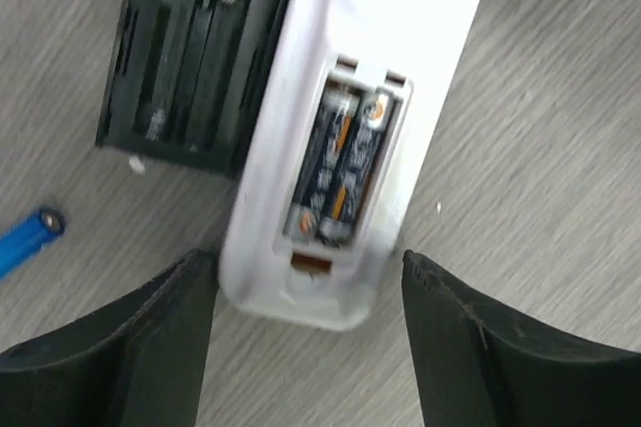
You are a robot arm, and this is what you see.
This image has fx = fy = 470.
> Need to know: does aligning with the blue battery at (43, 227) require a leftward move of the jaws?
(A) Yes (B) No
A
